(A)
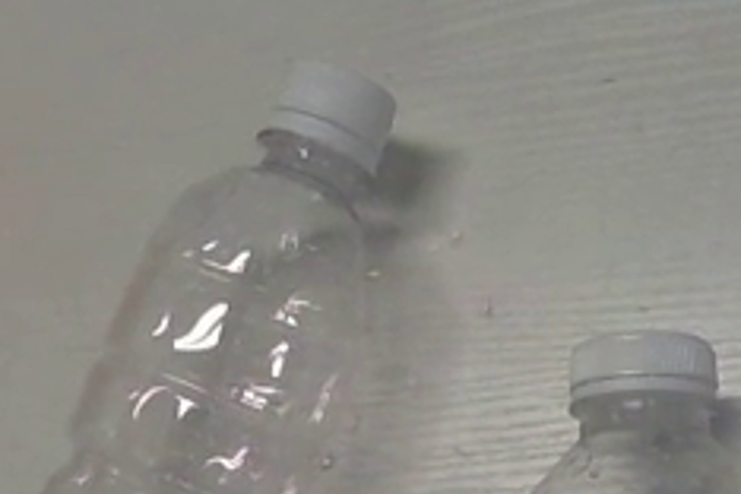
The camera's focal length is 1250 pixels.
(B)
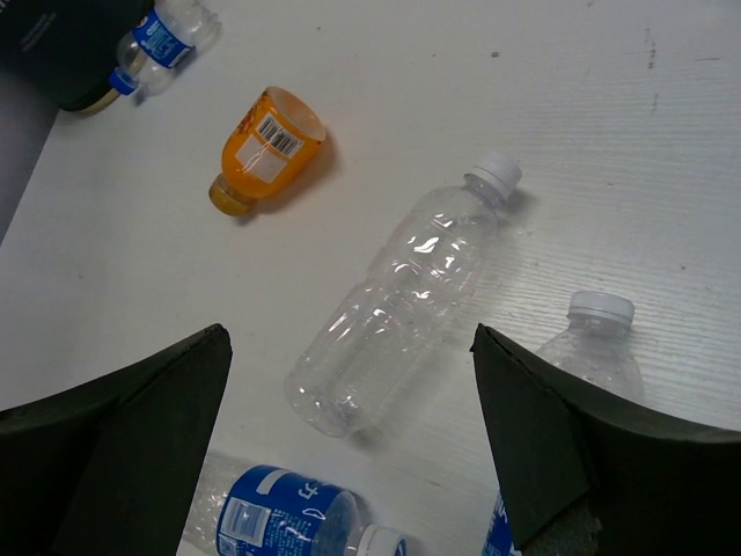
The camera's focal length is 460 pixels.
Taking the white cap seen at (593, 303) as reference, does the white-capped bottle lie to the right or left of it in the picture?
left
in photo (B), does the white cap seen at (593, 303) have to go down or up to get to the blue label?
up
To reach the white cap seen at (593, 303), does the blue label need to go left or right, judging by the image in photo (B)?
right
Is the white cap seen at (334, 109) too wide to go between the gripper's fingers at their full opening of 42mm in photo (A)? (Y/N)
N.
